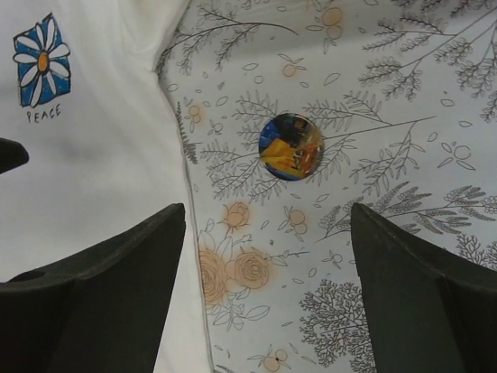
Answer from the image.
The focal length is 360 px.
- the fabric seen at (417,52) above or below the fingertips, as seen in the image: above
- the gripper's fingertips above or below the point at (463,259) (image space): above
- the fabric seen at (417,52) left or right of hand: right
